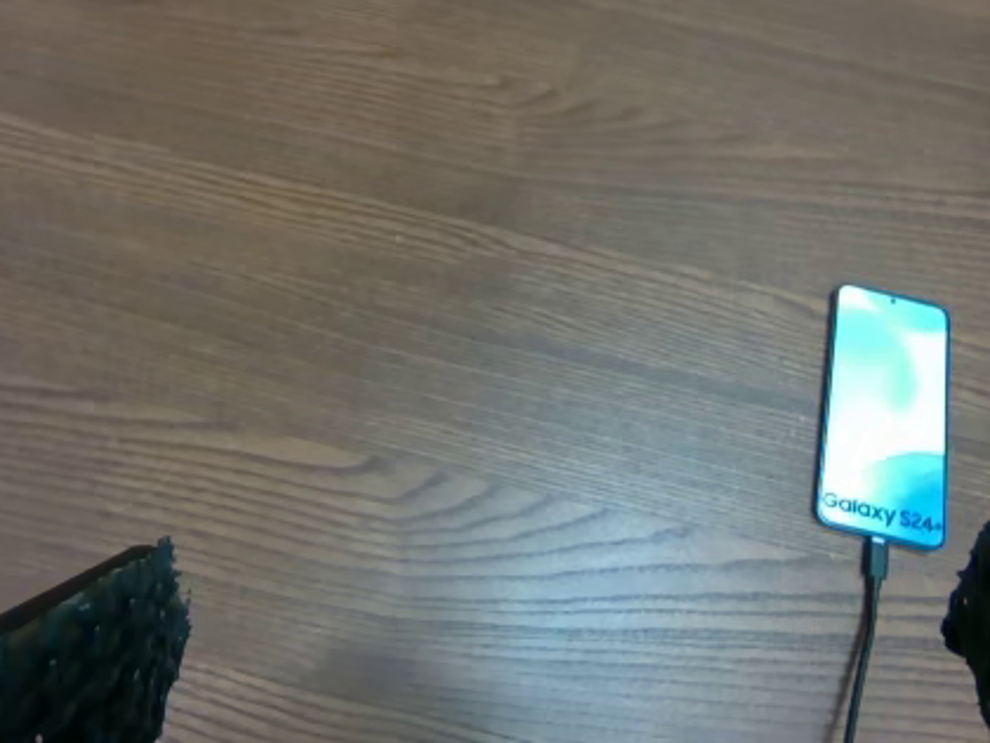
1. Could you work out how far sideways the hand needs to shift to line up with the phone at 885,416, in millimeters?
right: 203 mm
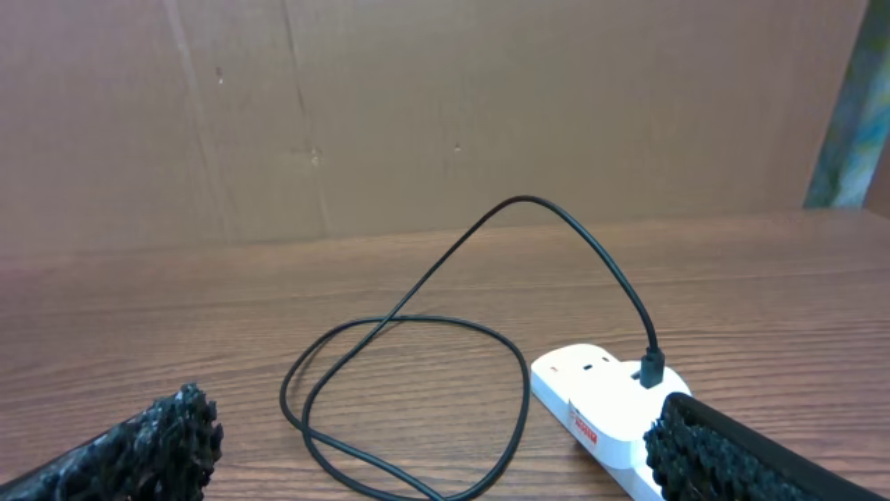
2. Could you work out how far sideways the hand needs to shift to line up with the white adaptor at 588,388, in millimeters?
right: 87 mm
